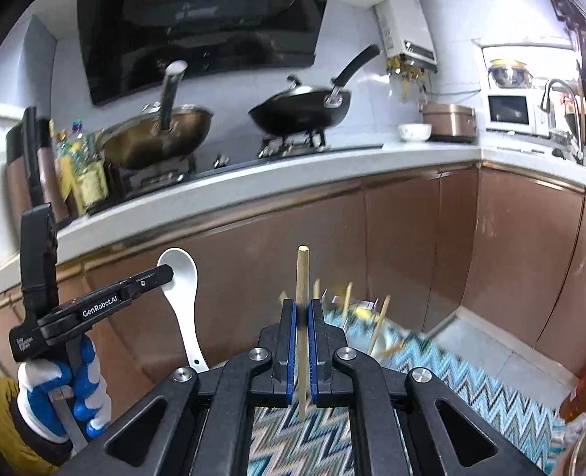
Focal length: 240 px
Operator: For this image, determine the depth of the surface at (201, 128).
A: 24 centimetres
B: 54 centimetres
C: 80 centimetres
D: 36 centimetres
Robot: B
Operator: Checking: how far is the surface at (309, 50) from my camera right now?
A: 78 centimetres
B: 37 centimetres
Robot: A
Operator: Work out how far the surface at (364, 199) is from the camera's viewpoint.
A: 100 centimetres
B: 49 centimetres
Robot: B
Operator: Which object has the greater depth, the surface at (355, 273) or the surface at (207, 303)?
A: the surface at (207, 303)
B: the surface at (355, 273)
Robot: B
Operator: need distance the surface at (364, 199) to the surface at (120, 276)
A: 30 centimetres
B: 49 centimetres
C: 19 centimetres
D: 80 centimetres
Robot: B
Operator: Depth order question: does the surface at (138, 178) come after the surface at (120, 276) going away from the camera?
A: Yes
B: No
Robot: A
